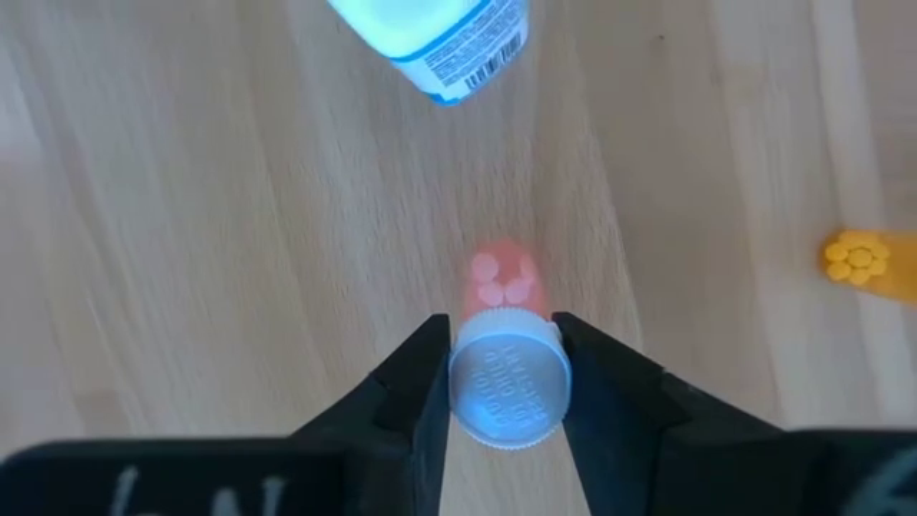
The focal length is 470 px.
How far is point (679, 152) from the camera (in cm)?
17.6
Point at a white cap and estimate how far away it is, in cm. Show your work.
Pixel: (510, 374)
Opposite edges: (510, 308), (510, 449)
Apparent span = 449 - 308 = 141 px
Actual span: about 2.7 cm
Depth = focal length * actual span / apparent span = 470 * 2.7 / 141 = 9.0 cm
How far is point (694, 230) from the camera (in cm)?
17.9
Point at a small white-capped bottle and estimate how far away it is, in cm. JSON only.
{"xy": [450, 40], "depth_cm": 9.8}
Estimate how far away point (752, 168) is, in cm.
17.3
